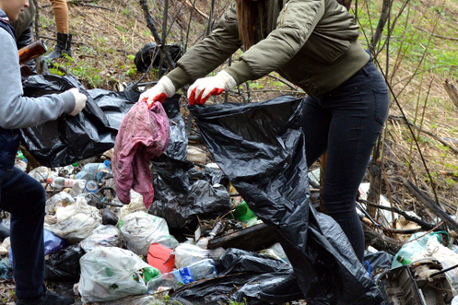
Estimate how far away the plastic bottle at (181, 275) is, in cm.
338.9
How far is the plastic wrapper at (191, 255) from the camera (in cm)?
353.7
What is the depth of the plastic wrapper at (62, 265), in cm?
351.2
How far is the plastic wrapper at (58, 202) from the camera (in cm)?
414.5
